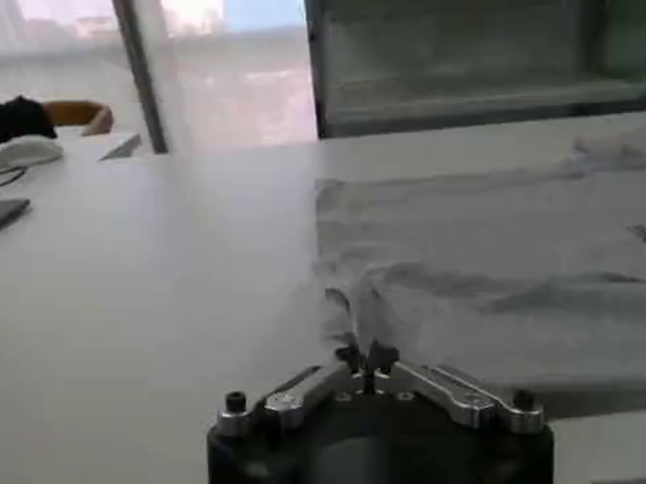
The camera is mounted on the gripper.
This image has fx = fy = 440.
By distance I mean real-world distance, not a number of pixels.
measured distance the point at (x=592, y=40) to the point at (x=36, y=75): 2.08 m
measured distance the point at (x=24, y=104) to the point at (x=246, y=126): 0.79 m
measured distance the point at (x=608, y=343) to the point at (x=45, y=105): 1.95 m
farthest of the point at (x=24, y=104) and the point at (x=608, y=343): the point at (x=24, y=104)
